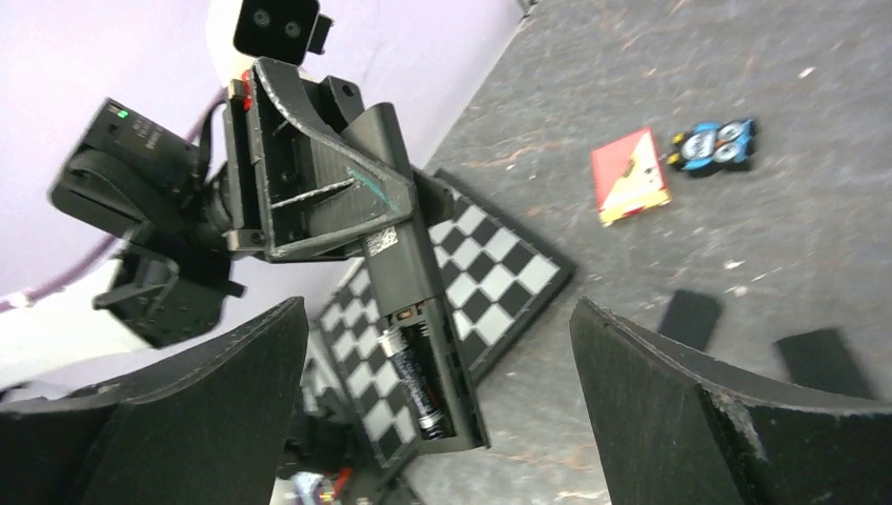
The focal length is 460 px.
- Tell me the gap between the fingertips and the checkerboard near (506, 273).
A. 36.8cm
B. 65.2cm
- A
